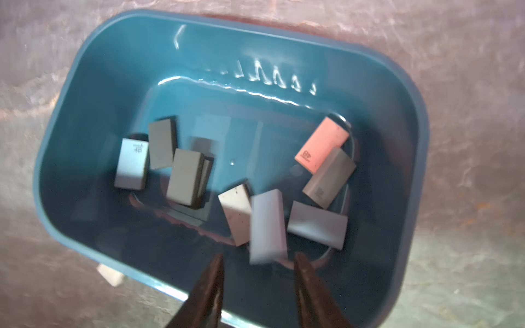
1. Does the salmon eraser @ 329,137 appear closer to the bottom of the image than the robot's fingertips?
no
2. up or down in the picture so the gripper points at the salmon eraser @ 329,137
up
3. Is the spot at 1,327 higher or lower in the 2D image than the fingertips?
lower
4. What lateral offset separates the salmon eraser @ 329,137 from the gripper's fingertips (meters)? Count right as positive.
0.060
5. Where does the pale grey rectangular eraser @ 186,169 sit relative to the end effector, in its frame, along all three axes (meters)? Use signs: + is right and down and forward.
(-0.065, -0.009, 0.080)
